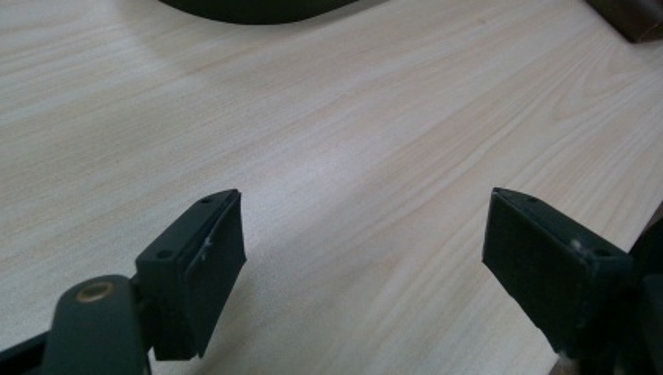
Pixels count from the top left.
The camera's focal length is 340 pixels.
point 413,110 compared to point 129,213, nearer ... point 129,213
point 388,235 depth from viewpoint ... 6 in
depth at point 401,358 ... 5 in
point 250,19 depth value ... 7 in
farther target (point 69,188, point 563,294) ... point 69,188
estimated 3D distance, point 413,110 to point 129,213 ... 5 in
